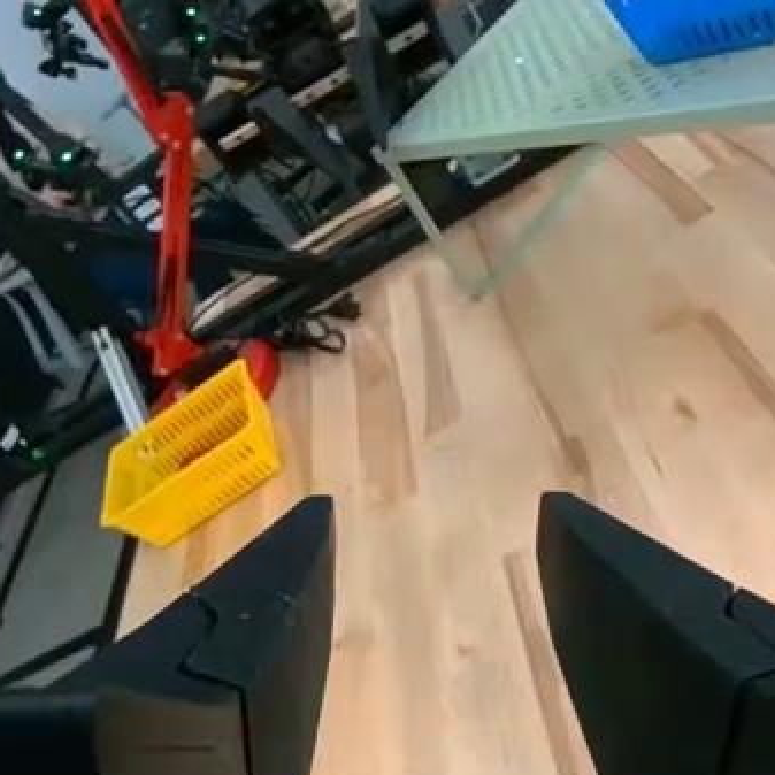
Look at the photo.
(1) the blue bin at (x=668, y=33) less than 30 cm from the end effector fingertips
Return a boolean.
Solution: false
